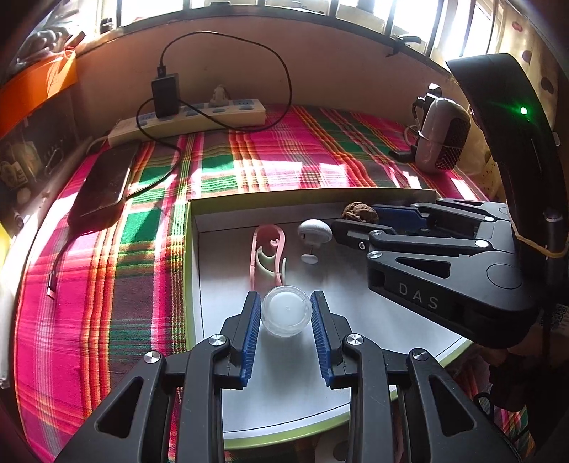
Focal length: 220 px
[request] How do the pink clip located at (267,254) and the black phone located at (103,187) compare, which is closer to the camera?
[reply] the pink clip
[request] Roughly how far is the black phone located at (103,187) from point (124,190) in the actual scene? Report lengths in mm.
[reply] 36 millimeters
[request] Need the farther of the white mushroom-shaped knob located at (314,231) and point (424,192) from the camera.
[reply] point (424,192)
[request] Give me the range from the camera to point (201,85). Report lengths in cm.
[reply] 31.9 centimeters
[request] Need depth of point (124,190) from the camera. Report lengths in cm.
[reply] 17.3 centimeters
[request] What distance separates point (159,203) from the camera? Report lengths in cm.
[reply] 18.2 centimeters
